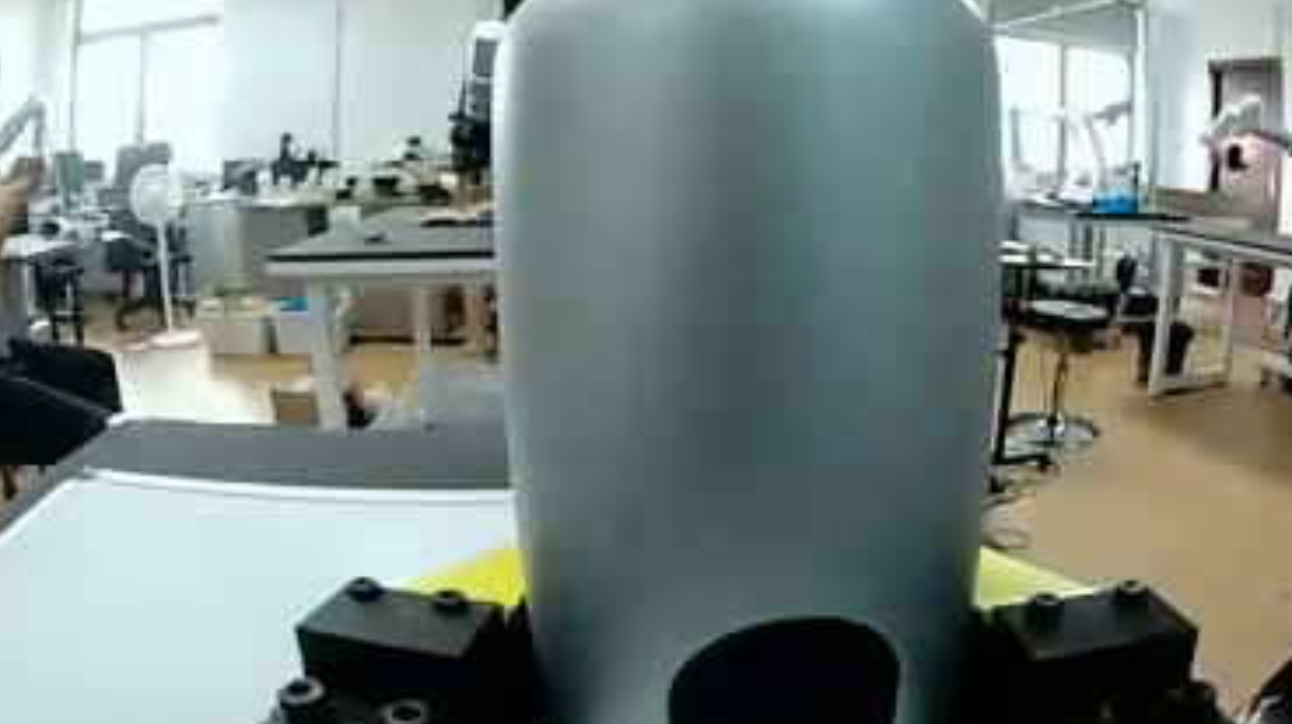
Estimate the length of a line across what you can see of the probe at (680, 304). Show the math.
True size: about 5.4 cm
Edge pixels: (502, 304), (999, 304)
Apparent size = 999 - 502 = 497 px
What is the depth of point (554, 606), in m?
0.076
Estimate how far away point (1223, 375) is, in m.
3.078
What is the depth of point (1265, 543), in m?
1.626
